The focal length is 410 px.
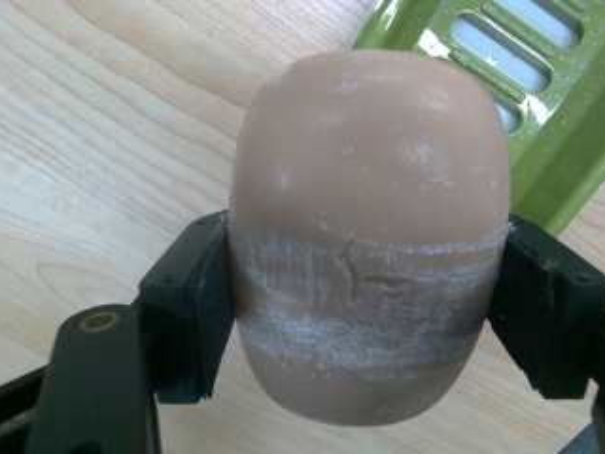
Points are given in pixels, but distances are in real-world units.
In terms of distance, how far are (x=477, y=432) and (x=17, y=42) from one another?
27.5 centimetres

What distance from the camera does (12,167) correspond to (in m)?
0.185

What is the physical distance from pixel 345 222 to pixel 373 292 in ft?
0.047

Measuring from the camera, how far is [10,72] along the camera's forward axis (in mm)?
172

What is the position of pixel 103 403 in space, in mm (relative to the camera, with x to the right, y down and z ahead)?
(-25, 22, 53)

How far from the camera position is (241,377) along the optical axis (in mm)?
210

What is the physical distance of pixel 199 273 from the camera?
0.240 ft

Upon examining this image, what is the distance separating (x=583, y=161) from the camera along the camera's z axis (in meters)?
0.136

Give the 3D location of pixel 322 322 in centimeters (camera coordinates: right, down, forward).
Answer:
(0.4, 1.8, 7.8)

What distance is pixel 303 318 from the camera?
0.259ft

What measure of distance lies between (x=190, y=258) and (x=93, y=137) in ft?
0.414

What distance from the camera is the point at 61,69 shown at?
169mm

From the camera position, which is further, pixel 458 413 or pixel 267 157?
pixel 458 413

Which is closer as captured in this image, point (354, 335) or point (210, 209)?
point (354, 335)

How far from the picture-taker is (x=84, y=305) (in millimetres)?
203

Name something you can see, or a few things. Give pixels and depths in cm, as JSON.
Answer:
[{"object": "soap", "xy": [369, 227], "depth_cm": 6.9}, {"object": "dish", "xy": [537, 86], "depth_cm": 14.7}]

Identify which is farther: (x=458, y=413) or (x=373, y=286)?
(x=458, y=413)

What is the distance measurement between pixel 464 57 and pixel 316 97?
10.3 centimetres
